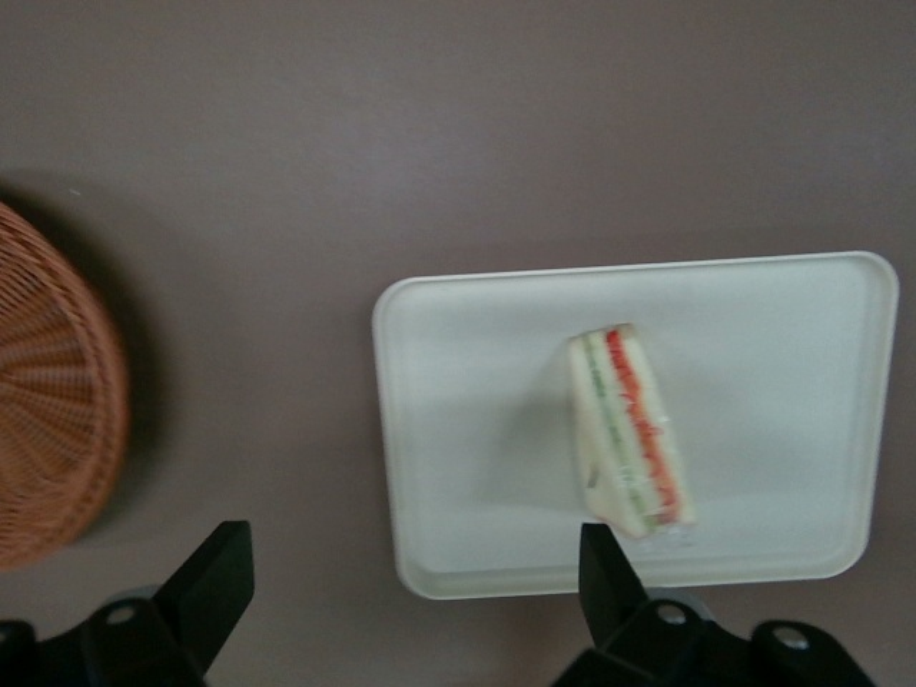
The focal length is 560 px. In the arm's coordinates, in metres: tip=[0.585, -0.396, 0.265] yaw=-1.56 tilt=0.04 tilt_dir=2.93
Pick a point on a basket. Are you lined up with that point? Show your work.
Basket: pixel (50, 415)
Where the gripper would land: (446, 349)
Offset right in the picture ≈ -0.298 m
Offset up in the picture ≈ -0.045 m
Picture right, in the arm's axes = (cos(yaw), sin(yaw)) = (cos(-1.56), sin(-1.56)) = (0.011, -1.000)
Picture up, in the arm's axes = (-sin(yaw), cos(yaw)) = (1.000, 0.011)
Move = offset right × picture right + offset up × picture up = -0.298 × (0.011, -1.000) + (-0.045) × (1.000, 0.011) = (-0.048, 0.298) m
New position = tip + move = (0.585, -0.396) + (-0.048, 0.298) = (0.537, -0.098) m
Length of the move = √((-0.048)² + 0.298²) = 0.302 m
Lined up (within 0.02 m)? 0.302 ≥ 0.02, so no
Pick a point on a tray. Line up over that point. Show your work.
Tray: pixel (474, 431)
Where the gripper would land: (446, 349)
Offset right in the picture ≈ 0.020 m
Offset up in the picture ≈ -0.065 m
Picture right, in the arm's axes = (cos(yaw), sin(yaw)) = (cos(-1.56), sin(-1.56)) = (0.011, -1.000)
Picture up, in the arm's axes = (-sin(yaw), cos(yaw)) = (1.000, 0.011)
Move = offset right × picture right + offset up × picture up = 0.020 × (0.011, -1.000) + (-0.065) × (1.000, 0.011) = (-0.065, -0.021) m
New position = tip + move = (0.585, -0.396) + (-0.065, -0.021) = (0.520, -0.417) m
Length of the move = √((-0.065)² + (-0.021)²) = 0.068 m
Lined up before the move (within 0.02 m)? 0.068 ≥ 0.02, so no
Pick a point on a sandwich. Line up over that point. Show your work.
Sandwich: pixel (630, 431)
Where the gripper would land: (446, 349)
Offset right in the picture ≈ 0.123 m
Offset up in the picture ≈ -0.044 m
Picture right, in the arm's axes = (cos(yaw), sin(yaw)) = (cos(-1.56), sin(-1.56)) = (0.011, -1.000)
Picture up, in the arm's axes = (-sin(yaw), cos(yaw)) = (1.000, 0.011)
Move = offset right × picture right + offset up × picture up = 0.123 × (0.011, -1.000) + (-0.044) × (1.000, 0.011) = (-0.043, -0.123) m
New position = tip + move = (0.585, -0.396) + (-0.043, -0.123) = (0.542, -0.519) m
Length of the move = √((-0.043)² + (-0.123)²) = 0.130 m
Lined up before the move (within 0.02 m)? 0.130 ≥ 0.02, so no
